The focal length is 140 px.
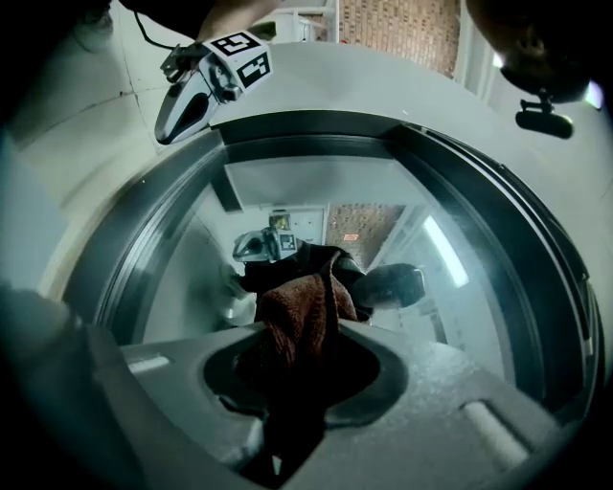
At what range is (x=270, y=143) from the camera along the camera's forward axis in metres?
0.523

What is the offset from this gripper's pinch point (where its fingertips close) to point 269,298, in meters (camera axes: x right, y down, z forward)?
(-0.017, -0.017, -0.018)

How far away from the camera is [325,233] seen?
94.38 inches

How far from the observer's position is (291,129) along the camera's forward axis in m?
0.487

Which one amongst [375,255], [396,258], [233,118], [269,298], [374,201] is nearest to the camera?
[269,298]

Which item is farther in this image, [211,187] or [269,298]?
[211,187]

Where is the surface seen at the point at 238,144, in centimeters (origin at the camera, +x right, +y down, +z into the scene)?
(-29.6, -42.3, 51.4)

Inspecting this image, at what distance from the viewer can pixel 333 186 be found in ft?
2.357

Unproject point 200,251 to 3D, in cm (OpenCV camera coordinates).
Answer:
(-50.9, 3.9, 59.9)

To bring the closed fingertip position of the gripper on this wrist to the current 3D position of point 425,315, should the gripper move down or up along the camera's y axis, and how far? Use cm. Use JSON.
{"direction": "down", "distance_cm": 141.9}

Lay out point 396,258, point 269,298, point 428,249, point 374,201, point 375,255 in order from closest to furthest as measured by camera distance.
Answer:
point 269,298, point 374,201, point 428,249, point 396,258, point 375,255

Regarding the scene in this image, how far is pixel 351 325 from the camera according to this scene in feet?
0.272

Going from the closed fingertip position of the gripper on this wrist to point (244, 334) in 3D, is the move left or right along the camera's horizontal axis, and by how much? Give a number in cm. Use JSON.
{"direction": "left", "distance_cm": 2.8}

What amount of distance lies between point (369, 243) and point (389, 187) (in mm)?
2899

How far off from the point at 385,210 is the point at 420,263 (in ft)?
4.459

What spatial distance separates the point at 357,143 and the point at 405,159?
0.210m

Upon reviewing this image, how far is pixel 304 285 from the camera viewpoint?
0.098 metres

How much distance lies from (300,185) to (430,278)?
3.050m

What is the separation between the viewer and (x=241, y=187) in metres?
0.708

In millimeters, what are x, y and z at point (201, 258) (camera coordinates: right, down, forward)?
(-509, 76, 604)

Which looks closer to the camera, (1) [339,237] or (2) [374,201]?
(2) [374,201]

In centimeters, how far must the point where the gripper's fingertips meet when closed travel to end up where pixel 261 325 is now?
3.2

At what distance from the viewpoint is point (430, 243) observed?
7.309 ft

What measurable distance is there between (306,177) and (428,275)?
3057 mm

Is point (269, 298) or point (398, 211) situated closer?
point (269, 298)

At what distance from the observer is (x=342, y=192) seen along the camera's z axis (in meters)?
0.754

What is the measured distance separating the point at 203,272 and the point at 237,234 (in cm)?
44.0
